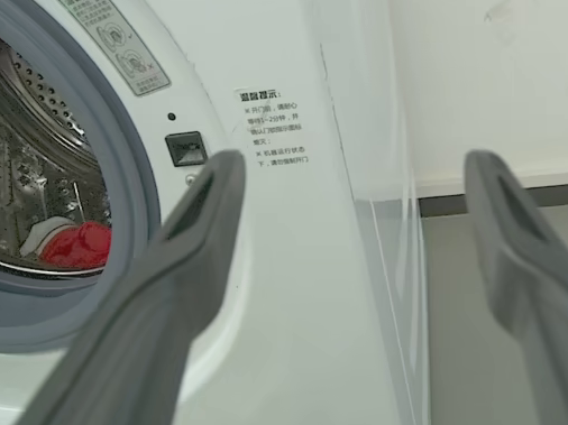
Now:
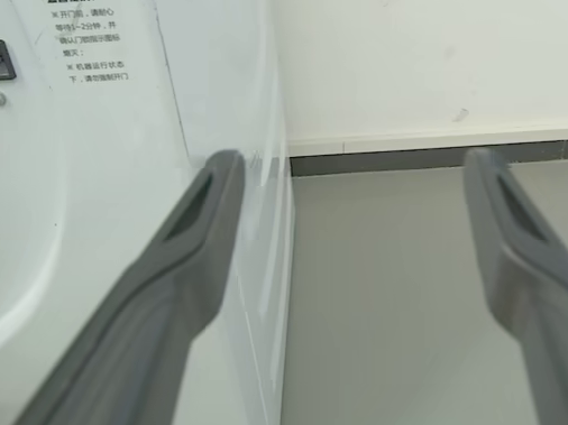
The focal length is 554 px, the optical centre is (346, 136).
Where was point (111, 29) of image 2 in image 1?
[294, 120]
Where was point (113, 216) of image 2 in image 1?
[291, 282]
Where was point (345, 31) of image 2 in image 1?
[466, 72]
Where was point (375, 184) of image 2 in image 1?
hidden
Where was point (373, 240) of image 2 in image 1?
hidden
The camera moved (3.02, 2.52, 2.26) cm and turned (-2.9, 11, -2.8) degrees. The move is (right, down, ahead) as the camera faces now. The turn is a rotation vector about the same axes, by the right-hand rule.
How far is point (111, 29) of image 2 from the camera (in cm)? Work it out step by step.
Same point in image 1: (294, 120)
Lens distortion: small
Without the rotation = (294, 120) rotated by (2.9, -11, 2.8) degrees = (185, 85)
Shift in x = 185 - 111 = 74 px
Pixels from centre = 185 - 346 = -161 px
Depth = (focal length × move right - pixels from centre × move ahead) / shift = (554 × 3.02 - (-161) × 2.26) / 74 = (1673.08 - (-363.86)) / 74 = 2036.94 / 74 = 27.5 cm
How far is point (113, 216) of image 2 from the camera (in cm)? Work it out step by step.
Same point in image 1: (291, 282)
Lens distortion: small
Without the rotation = (291, 282) rotated by (2.9, -11, 2.8) degrees = (175, 252)
Shift in x = 175 - 113 = 62 px
Pixels from centre = 175 - 346 = -171 px
Depth = (focal length × move right - pixels from centre × move ahead) / shift = (554 × 3.02 - (-171) × 2.26) / 62 = (1673.08 - (-386.46)) / 62 = 2059.54 / 62 = 33.2 cm
